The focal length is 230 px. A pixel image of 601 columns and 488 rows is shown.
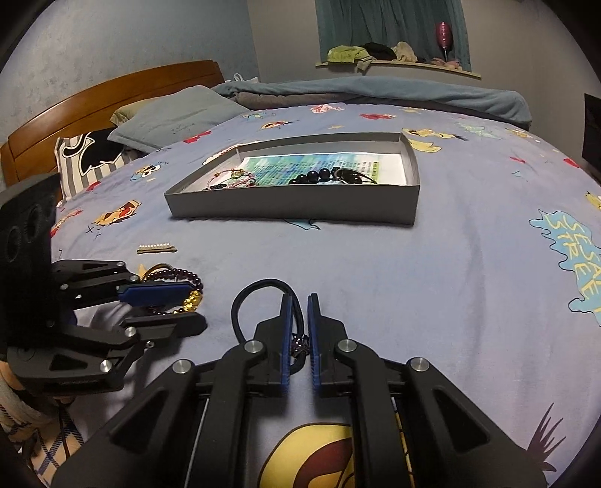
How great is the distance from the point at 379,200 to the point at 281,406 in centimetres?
15.5

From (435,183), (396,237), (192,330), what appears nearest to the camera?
(192,330)

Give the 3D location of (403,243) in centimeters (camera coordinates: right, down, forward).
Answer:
(7.7, -0.2, 15.8)

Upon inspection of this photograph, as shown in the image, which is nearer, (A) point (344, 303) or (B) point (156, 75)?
(A) point (344, 303)

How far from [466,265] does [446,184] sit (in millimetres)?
138

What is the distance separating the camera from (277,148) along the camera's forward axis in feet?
1.213

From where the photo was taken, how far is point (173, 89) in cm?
111.4

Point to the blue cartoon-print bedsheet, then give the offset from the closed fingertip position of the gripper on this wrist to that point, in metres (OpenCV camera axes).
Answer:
[450, 263], offset (0.102, -0.025, 0.003)

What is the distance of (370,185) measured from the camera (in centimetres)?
16.6

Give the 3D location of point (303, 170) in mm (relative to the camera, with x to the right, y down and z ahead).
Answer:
(8, -105, 310)

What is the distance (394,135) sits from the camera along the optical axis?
29.1 cm

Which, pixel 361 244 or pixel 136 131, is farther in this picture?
pixel 136 131

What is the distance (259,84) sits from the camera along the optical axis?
1119 millimetres

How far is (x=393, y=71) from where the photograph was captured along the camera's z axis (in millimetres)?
1560

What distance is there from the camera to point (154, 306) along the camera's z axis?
0.146 meters

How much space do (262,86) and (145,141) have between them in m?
0.772

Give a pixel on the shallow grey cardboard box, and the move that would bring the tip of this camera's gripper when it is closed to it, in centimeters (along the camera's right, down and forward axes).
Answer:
(293, 204), offset (-0.5, -7.3, 7.2)

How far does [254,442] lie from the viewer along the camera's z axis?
76 millimetres

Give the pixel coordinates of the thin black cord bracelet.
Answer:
(248,297)

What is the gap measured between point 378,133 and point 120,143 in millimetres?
1085
